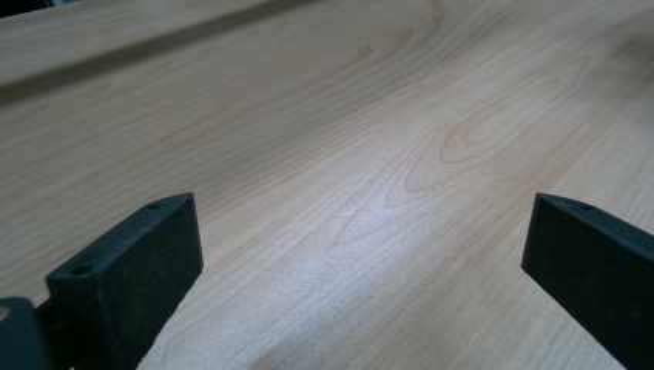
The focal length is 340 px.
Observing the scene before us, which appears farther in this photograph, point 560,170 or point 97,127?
point 97,127

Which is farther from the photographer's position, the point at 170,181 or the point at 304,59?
the point at 304,59

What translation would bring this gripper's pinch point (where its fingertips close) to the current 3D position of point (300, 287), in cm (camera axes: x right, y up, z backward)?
(-1.9, -2.9, -0.7)

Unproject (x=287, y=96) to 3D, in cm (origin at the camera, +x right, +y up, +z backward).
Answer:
(-2.5, 5.6, -21.1)

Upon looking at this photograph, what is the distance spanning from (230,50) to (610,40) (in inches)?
11.53

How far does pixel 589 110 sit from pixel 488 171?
0.090 metres

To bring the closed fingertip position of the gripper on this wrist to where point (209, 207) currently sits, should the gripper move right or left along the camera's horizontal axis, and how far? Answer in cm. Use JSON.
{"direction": "left", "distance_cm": 6.2}

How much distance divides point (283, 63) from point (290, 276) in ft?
0.562

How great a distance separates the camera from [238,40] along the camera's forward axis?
275 mm

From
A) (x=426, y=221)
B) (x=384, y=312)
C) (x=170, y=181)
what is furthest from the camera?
(x=170, y=181)

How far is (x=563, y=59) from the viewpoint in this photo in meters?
0.235

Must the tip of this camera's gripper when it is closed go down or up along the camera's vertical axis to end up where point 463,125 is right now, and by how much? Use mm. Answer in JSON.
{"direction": "up", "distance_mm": 41}

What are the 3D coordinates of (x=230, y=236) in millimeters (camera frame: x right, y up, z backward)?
(-39, -21, -136)

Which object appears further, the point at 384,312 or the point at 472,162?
the point at 472,162

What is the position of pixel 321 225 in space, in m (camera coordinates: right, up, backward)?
(-0.002, -0.017, -0.139)

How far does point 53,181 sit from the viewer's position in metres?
0.163

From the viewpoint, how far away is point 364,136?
18.0 centimetres

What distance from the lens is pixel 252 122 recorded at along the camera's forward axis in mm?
192

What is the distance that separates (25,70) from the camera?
25.2 cm

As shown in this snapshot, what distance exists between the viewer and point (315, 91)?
21.3 cm

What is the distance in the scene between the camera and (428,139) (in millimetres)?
177

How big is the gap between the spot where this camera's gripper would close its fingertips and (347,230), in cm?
2.6

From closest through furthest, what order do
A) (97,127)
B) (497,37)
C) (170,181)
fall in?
(170,181) → (97,127) → (497,37)

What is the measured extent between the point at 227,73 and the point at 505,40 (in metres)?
0.213

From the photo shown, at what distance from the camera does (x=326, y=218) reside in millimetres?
142

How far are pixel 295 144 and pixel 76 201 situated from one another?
0.348ft

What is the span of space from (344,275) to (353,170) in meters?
0.056
